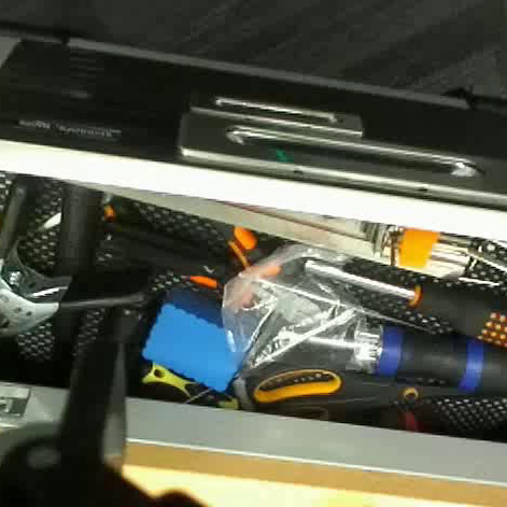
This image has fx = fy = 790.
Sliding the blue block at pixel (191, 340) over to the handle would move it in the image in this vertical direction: up.
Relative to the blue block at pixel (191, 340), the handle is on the right in the image.
